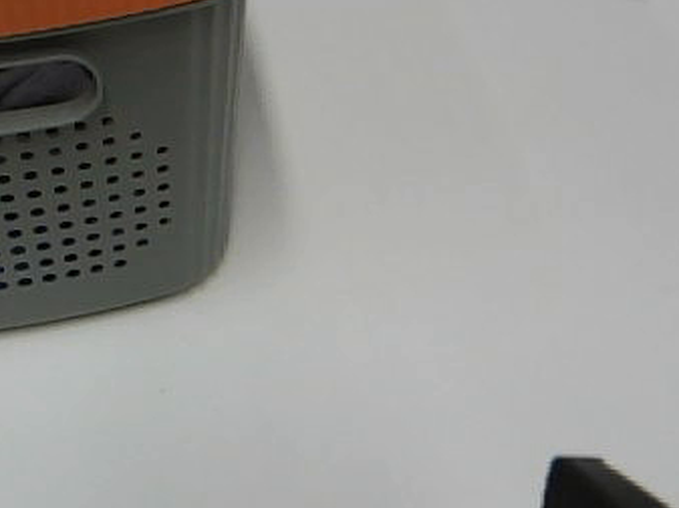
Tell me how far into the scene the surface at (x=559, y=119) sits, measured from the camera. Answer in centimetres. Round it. about 58 cm
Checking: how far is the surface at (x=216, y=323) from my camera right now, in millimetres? about 454 mm
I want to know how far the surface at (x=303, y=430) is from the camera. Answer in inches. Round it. about 17 in
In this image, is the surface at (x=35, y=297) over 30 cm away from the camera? yes
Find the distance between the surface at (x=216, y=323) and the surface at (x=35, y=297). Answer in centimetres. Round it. about 8 cm
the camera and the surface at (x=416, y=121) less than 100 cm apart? yes
